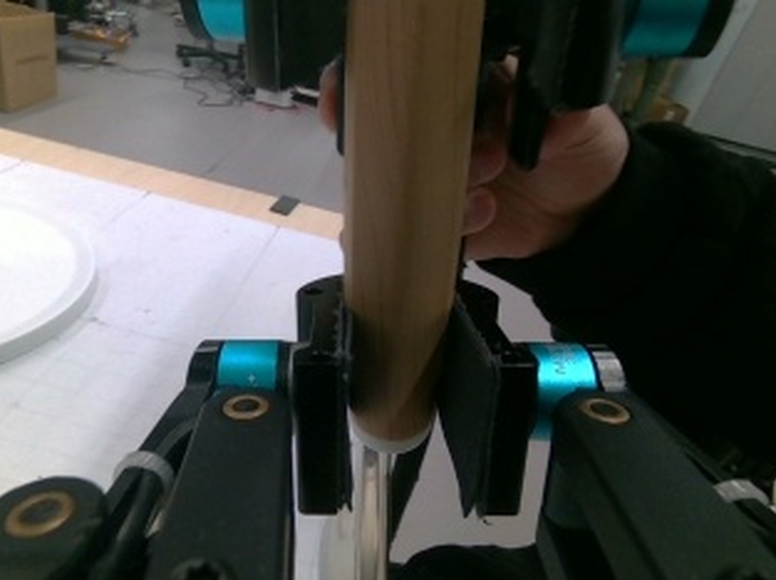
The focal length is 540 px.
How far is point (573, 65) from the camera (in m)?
0.090
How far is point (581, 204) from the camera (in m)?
0.200
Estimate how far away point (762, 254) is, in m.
0.221
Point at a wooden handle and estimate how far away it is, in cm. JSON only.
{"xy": [415, 38], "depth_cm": 7.3}
